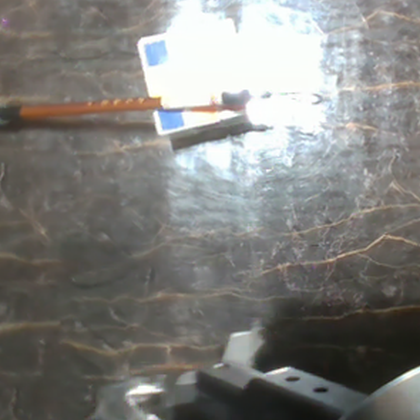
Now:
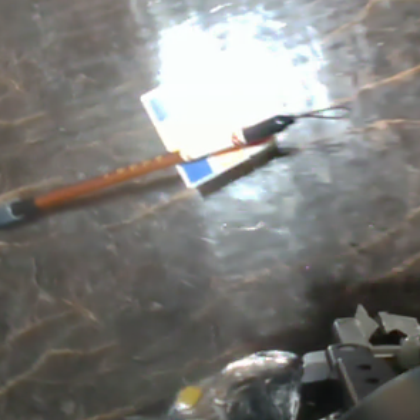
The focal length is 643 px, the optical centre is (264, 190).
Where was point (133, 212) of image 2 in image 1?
[105, 146]
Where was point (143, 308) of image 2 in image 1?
[91, 236]
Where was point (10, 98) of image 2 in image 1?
[22, 12]
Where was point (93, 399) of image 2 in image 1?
[25, 306]
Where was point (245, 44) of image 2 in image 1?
[250, 21]
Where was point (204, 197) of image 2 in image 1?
[174, 150]
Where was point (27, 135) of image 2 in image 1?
[29, 51]
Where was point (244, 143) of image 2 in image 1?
[220, 105]
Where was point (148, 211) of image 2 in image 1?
[120, 149]
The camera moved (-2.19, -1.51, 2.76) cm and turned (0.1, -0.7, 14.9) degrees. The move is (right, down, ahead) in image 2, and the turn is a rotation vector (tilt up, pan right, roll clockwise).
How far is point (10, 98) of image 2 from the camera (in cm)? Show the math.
Same point in image 1: (22, 12)
Lens distortion: small
Without the rotation = (22, 12) rotated by (-0.1, 0.7, -14.9) degrees = (-6, 81)
Disparity in y = 81 - 98 = -17 px
Pixels from centre = 81 - 190 = -109 px
Depth = (focal length * move down - pixels from centre * move ahead) / disparity = (643 * (-1.51) - (-109) * 2.76) / (-17) = (-970.93 - (-300.84)) / (-17) = -670.09 / (-17) = 39.4 cm
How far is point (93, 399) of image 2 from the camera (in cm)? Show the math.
Same point in image 1: (25, 306)
Lens distortion: small
Without the rotation = (25, 306) rotated by (-0.1, 0.7, -14.9) degrees = (72, 363)
Disparity in y = 363 - 399 = -36 px
Pixels from centre = 363 - 190 = 173 px
Depth = (focal length * move down - pixels from centre * move ahead) / disparity = (643 * (-1.51) - 173 * 2.76) / (-36) = (-970.93 - 477.48) / (-36) = -1448.41 / (-36) = 40.2 cm
